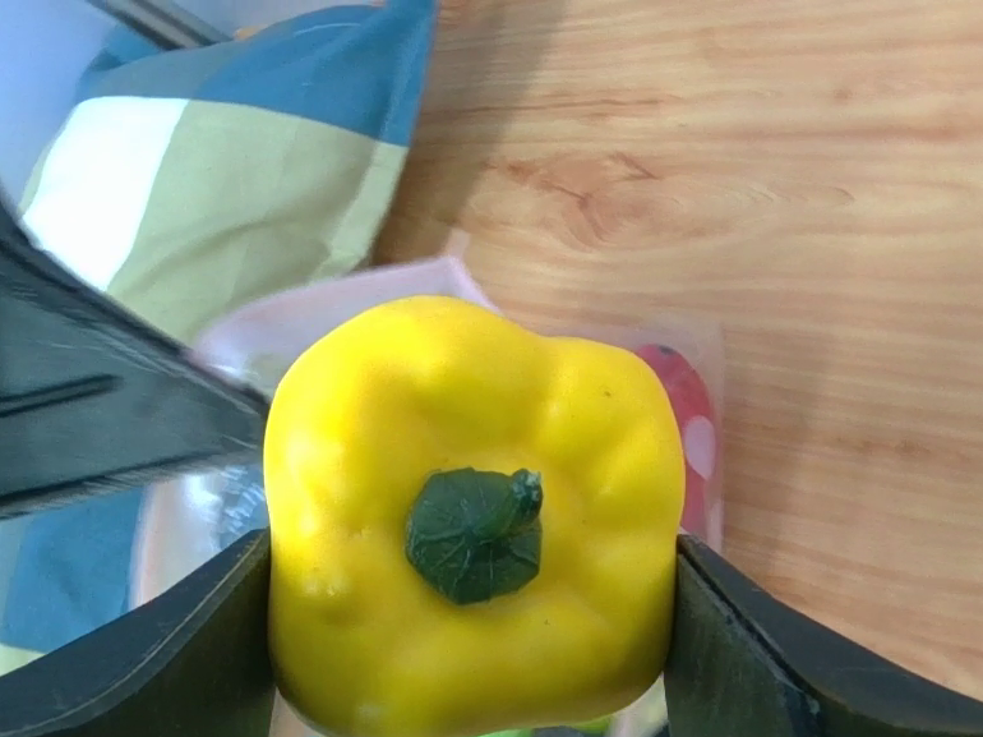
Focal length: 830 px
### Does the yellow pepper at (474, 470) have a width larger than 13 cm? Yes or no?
no

